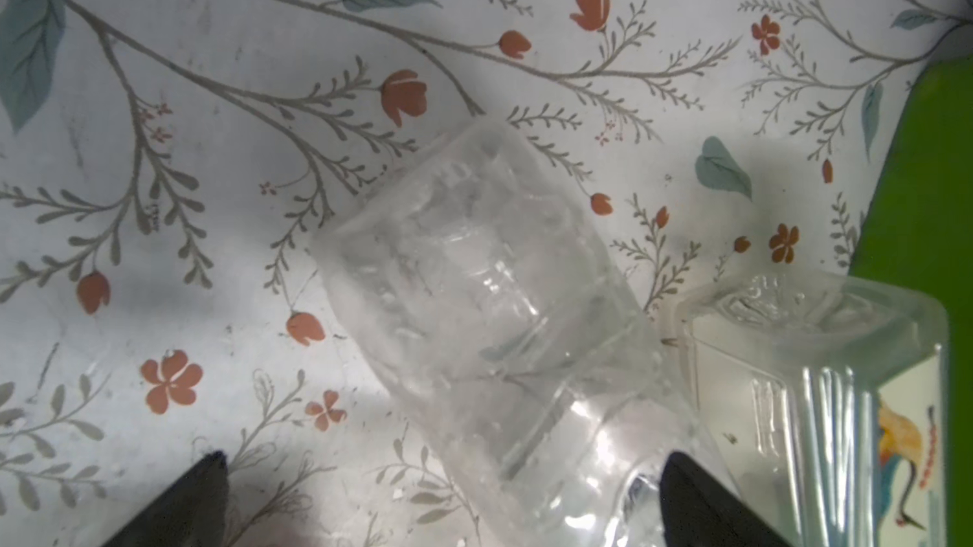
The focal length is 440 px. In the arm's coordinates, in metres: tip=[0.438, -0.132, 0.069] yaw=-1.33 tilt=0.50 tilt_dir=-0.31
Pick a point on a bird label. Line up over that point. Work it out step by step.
Bird label: at (902, 470)
Spot straight below the gripper: (393, 388)
Gap right in the picture ≈ 0.134 m
Gap up in the picture ≈ -0.014 m
Picture right, in the arm's axes = (cos(yaw), sin(yaw)) = (cos(-1.33), sin(-1.33)) = (0.238, -0.971)
Picture up, in the arm's axes = (-sin(yaw), cos(yaw)) = (0.971, 0.238)
Move = gap right × picture right + gap up × picture up = 0.134 × (0.238, -0.971) + (-0.014) × (0.971, 0.238) = (0.018, -0.133) m
New position = tip + move = (0.438, -0.132) + (0.018, -0.133) = (0.456, -0.265) m
Length of the move = √(0.018² + (-0.133)²) = 0.134 m
Lined up already (within 0.02 m)? 0.134 ≥ 0.02, so no
